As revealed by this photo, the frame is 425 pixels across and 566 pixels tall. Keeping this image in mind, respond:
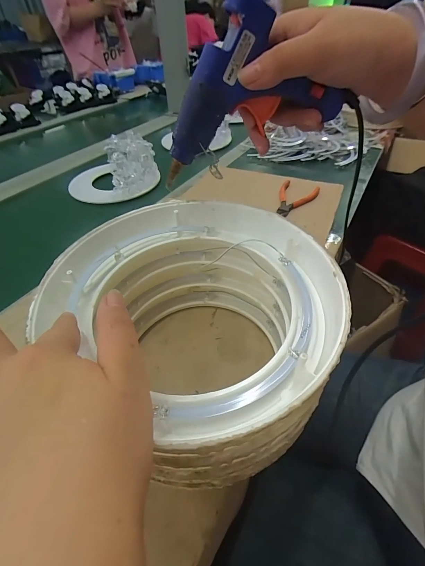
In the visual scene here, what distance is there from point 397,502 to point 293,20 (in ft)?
1.311

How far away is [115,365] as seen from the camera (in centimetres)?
11.8

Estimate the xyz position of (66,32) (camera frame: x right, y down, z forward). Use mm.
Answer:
(-653, -1122, 1239)

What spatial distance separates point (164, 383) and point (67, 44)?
168.1 centimetres

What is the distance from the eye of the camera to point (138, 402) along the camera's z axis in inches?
4.36

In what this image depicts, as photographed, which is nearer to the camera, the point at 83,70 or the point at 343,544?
the point at 343,544

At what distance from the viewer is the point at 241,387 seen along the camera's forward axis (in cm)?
17.0

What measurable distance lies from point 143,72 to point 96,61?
11.85 inches

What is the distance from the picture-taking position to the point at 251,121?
0.218 meters

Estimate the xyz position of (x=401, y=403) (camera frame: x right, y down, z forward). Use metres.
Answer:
(0.218, 0.139, 0.319)

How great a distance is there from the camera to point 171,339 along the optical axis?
0.317 metres

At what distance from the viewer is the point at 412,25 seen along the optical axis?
179 millimetres

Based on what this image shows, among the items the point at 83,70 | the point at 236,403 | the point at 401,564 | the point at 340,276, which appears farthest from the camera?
the point at 83,70

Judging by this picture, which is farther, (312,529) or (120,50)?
(120,50)

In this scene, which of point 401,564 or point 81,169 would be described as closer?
point 401,564

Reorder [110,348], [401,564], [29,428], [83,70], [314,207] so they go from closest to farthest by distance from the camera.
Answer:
[29,428]
[110,348]
[401,564]
[314,207]
[83,70]

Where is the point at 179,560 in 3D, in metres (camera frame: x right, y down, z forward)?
(-0.023, 0.189, 0.188)

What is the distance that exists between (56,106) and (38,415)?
1.341 m

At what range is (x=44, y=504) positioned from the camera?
78mm

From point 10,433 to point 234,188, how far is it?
2.332ft

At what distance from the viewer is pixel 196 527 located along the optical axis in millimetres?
201

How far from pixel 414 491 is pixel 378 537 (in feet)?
0.216

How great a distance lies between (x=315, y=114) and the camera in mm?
210
